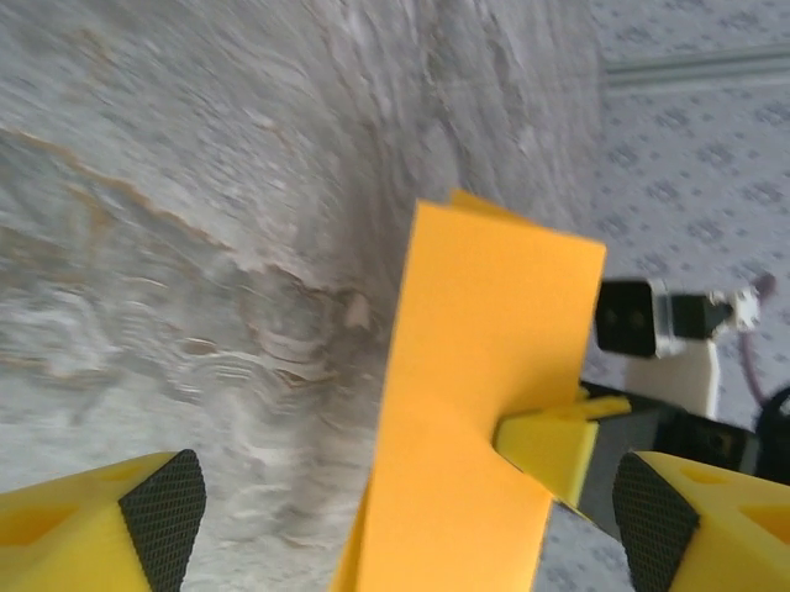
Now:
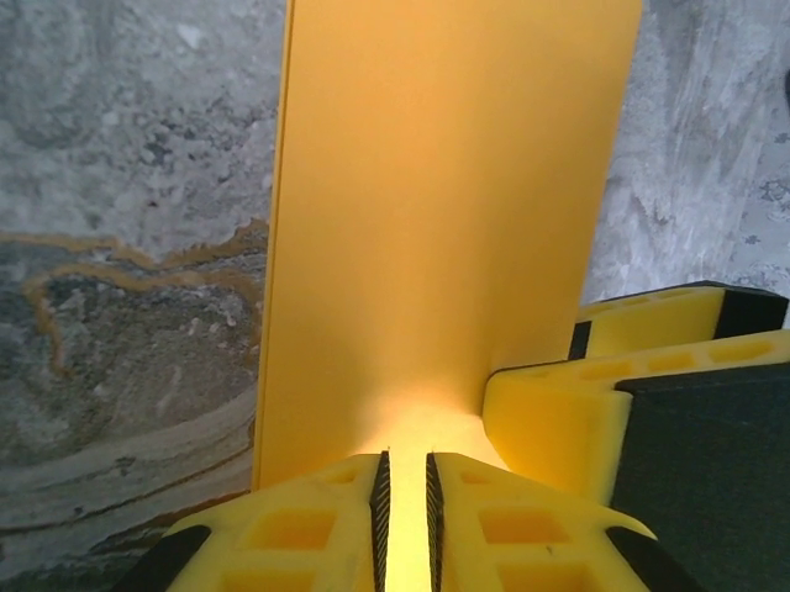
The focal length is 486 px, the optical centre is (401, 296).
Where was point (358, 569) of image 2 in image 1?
on the gripper
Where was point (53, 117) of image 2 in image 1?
[301, 249]
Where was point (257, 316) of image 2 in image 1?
[322, 315]
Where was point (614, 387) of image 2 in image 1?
moved
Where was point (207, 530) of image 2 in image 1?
on the gripper
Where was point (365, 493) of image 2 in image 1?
on the gripper
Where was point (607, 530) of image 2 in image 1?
on the gripper
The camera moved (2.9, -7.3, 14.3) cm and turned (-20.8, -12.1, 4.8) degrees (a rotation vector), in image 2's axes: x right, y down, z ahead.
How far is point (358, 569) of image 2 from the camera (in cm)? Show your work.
In image 1: it moves with the camera, so can't triangulate
Depth ≈ 5.5 cm
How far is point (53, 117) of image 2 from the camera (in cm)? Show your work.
In image 1: (301, 249)
Lens distortion: small
With the camera's turn undone = (301, 249) rotated by (20.8, 12.1, -4.8) degrees = (389, 64)
Parallax in x = 389 - 53 = 336 px
Pixels from centre = 389 - 401 = -12 px
Depth = (focal length · move right - pixels from centre · move ahead) / parallax = (486 · 2.9 - (-12) · 14.3) / 336 = (1409.4 - (-171.6)) / 336 = 1581 / 336 = 4.7 cm
